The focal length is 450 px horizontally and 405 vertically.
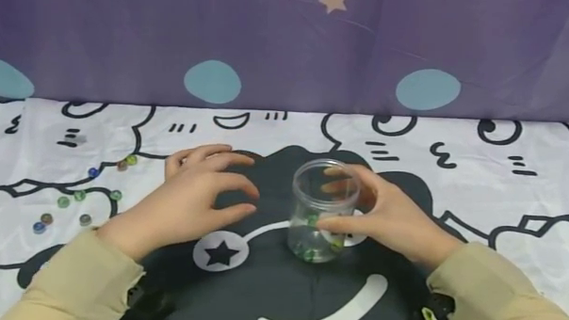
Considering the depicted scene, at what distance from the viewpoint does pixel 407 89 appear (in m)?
0.650

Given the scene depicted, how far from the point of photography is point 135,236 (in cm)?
35.2

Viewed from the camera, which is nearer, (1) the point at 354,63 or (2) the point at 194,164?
(2) the point at 194,164

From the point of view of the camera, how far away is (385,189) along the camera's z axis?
43.8 centimetres

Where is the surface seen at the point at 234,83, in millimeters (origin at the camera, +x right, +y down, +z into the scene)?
(-74, -124, 656)

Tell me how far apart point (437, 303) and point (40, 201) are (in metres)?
0.455

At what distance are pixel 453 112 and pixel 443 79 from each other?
0.246 ft

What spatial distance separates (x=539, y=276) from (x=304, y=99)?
38.4cm

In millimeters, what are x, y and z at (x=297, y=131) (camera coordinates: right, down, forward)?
(19, -47, 652)

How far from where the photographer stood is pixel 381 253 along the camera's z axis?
1.637ft

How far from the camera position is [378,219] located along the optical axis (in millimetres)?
409

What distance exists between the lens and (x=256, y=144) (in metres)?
0.623

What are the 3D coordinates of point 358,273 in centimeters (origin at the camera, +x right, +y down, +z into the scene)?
(7.7, 13.2, 47.6)

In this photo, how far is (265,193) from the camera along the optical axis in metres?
0.560

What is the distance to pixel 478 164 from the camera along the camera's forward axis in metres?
0.619

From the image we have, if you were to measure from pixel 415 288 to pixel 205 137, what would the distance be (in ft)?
1.149

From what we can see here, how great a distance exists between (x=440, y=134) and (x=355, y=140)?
0.126 m

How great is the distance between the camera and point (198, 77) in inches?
25.51

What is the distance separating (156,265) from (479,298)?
0.306m
